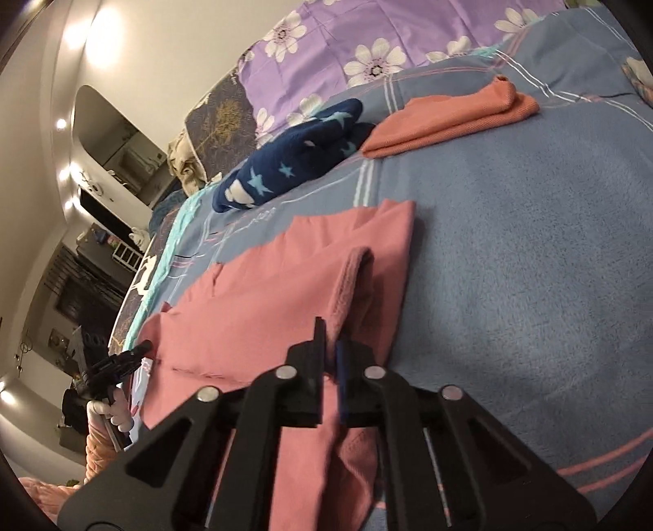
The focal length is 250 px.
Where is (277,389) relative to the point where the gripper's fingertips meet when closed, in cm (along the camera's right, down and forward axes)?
(-1.7, 0.5, -5.8)

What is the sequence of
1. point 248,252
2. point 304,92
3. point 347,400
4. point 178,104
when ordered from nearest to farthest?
1. point 347,400
2. point 248,252
3. point 304,92
4. point 178,104

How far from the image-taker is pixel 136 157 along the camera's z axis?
2889 millimetres

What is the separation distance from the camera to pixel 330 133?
0.344m

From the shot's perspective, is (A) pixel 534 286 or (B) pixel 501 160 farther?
(B) pixel 501 160

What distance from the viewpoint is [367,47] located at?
0.634 m

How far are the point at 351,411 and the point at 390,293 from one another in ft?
0.278

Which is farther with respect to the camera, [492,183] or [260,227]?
[260,227]

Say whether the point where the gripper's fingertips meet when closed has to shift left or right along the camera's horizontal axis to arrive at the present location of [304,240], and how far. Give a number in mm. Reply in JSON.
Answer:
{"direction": "left", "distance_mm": 23}

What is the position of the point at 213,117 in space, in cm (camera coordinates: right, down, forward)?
(-60.1, -74.3, 107.5)

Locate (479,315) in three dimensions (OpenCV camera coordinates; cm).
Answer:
(7.6, 2.8, 10.7)

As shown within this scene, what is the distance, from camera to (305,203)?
0.971 feet

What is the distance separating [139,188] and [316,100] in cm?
368.2

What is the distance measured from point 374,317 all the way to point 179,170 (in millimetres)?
1565

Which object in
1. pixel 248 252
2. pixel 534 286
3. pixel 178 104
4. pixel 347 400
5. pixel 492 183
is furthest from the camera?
pixel 178 104

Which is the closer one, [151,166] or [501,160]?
[501,160]

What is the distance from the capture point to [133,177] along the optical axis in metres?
2.958

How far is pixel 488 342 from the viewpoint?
0.097m

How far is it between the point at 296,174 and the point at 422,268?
25.5 cm

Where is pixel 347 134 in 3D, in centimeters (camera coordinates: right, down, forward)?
(3.2, -20.3, 37.5)

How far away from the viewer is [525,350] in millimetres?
82

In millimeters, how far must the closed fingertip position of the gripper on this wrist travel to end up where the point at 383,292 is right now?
38

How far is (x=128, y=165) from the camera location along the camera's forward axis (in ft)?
9.325

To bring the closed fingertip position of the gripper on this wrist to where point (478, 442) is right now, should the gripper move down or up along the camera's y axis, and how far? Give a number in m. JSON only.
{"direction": "down", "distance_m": 0.017}

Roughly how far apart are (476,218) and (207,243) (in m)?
0.554

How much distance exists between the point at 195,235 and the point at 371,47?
2.836 feet

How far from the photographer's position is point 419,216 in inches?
6.66
